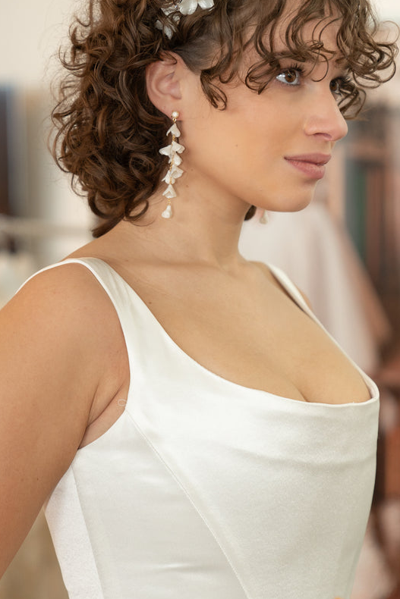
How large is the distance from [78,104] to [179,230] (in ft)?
0.68

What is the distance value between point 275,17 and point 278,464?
1.63ft

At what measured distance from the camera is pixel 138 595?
1.16 m

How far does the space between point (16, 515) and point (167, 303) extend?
29 centimetres

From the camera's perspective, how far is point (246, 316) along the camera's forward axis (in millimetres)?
1287

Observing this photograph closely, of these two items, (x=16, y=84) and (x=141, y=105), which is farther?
(x=16, y=84)

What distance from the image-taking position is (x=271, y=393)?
116 cm

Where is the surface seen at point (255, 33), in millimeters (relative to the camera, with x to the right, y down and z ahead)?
(62, -297, 1144)

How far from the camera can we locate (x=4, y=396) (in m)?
1.04

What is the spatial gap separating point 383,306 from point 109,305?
164cm

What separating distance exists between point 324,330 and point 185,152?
34 centimetres

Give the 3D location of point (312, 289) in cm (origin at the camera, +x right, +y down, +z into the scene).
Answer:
(29, -3, 265)

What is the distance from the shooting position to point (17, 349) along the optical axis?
3.45 ft

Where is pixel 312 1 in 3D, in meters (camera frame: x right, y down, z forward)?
(0.13, -0.34, 1.16)

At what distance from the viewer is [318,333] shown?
4.57ft

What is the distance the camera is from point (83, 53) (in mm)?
1309

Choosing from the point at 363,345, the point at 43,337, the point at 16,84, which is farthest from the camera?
the point at 16,84

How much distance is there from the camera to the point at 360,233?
265cm

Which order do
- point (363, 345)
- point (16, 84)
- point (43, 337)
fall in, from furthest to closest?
point (16, 84) > point (363, 345) > point (43, 337)

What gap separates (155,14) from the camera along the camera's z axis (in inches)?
46.9

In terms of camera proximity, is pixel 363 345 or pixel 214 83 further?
pixel 363 345

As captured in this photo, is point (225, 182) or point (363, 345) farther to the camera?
point (363, 345)

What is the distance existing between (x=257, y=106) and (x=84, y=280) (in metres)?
0.27
